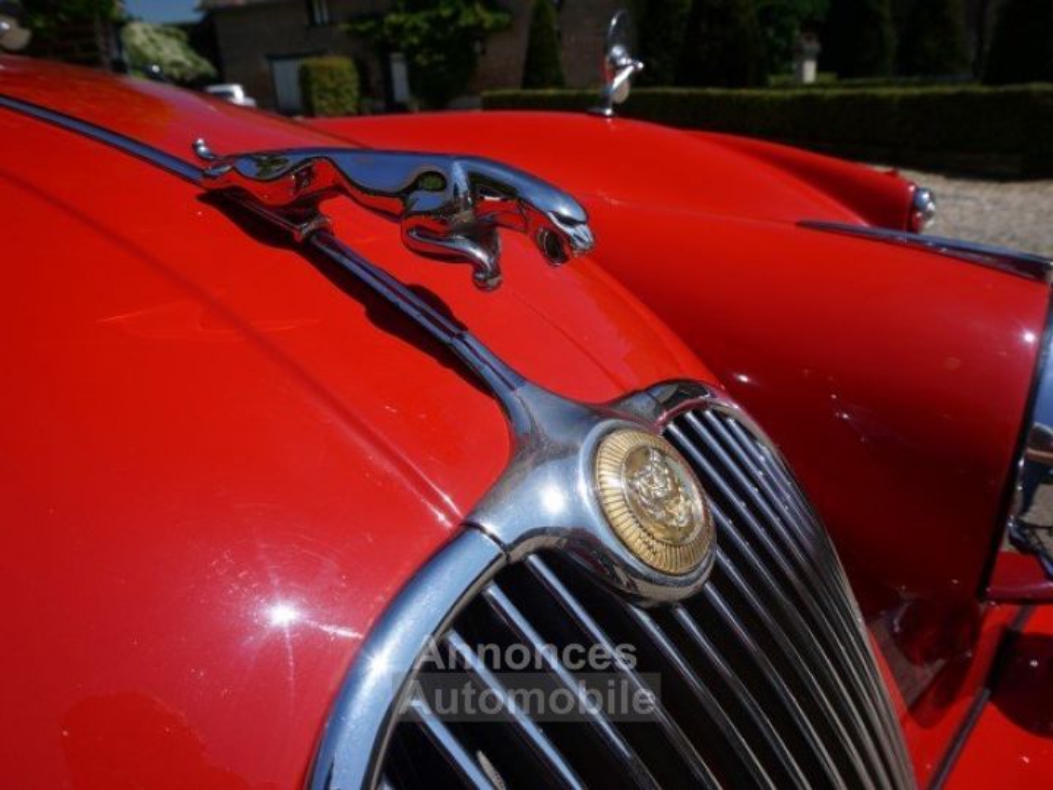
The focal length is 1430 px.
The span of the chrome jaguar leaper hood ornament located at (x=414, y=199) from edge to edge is 3.6 centimetres.
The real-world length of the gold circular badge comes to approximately 6.1 centimetres.
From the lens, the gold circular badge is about 54.0 centimetres away.
